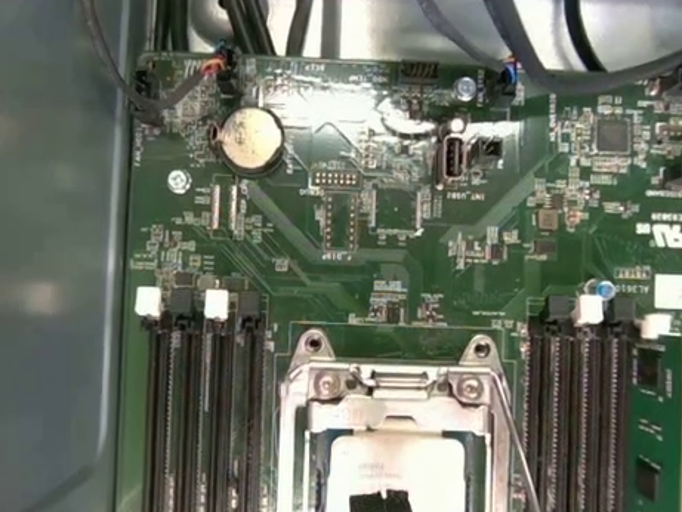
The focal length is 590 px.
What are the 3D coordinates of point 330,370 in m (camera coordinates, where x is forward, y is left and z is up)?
(0.187, 0.003, -0.037)

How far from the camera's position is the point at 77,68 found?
16.2 centimetres

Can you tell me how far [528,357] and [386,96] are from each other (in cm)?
9.9

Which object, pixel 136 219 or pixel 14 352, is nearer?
pixel 14 352

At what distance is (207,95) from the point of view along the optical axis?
0.199m

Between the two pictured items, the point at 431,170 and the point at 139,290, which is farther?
the point at 431,170

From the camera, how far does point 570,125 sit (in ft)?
0.660

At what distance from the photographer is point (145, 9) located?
0.683 ft

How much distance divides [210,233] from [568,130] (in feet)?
0.413

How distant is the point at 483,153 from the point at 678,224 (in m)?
0.074

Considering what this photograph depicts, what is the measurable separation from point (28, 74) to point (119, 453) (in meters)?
0.117

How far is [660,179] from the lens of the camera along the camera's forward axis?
0.657 feet

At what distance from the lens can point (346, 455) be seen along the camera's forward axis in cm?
18.2

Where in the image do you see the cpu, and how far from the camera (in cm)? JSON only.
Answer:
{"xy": [397, 462], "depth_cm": 18.2}

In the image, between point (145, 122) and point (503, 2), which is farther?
point (145, 122)

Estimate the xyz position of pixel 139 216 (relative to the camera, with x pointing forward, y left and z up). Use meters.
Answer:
(0.195, 0.066, 0.013)

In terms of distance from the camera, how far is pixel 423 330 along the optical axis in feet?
0.636

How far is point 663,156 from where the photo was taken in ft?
0.660
